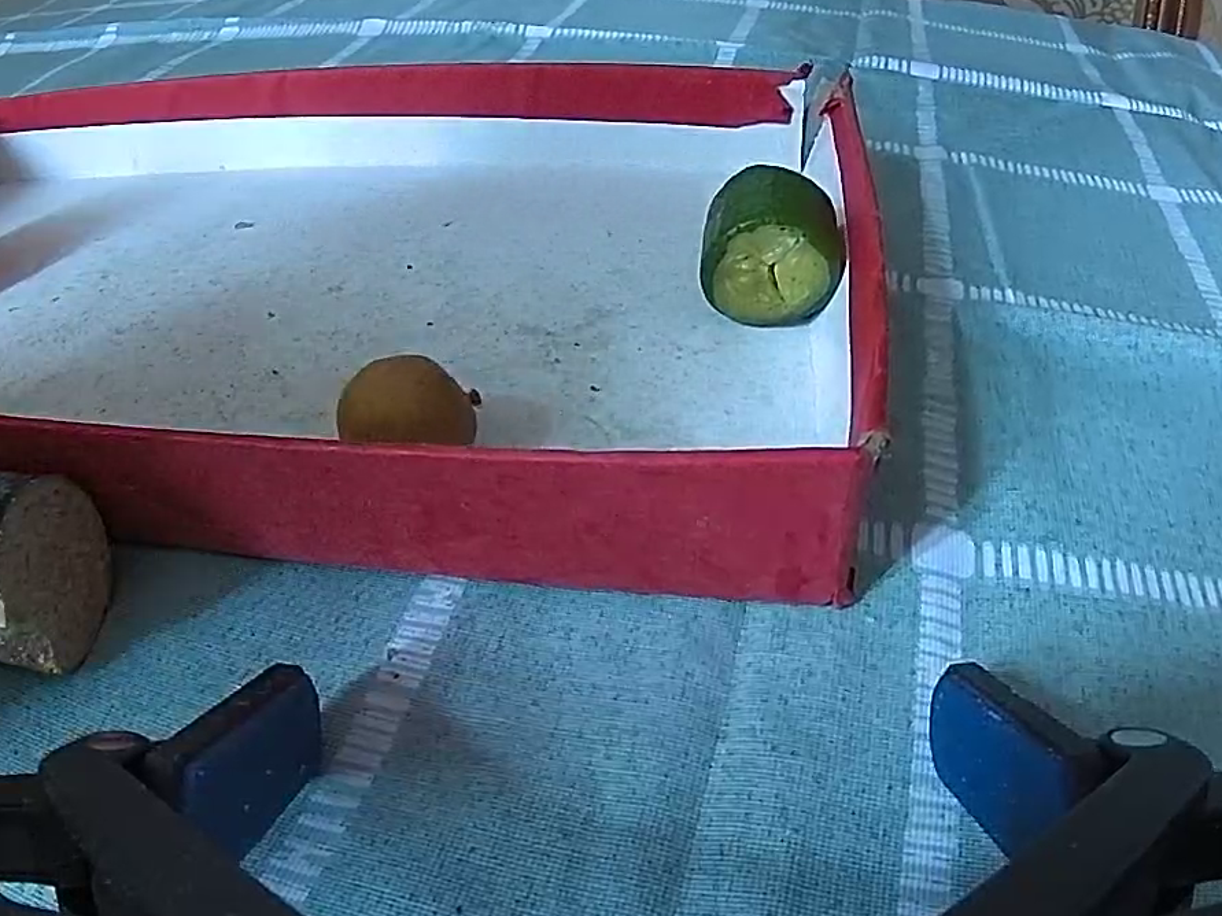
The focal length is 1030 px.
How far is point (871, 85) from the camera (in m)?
0.41
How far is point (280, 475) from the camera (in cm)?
16.6
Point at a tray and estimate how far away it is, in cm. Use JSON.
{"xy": [191, 254], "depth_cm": 28.0}
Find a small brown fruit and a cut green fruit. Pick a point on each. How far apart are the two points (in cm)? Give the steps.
Small brown fruit: pixel (397, 396), depth: about 18.4 cm
Cut green fruit: pixel (770, 266), depth: about 23.0 cm
Gap in the image plane: about 8.1 cm
Depth gap = 23.0 - 18.4 = 4.6 cm
Distance = sqrt(gap in the image plane^2 + depth gap^2) = sqrt(8.1^2 + 4.6^2) = 9.3 cm
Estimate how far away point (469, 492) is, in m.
0.16
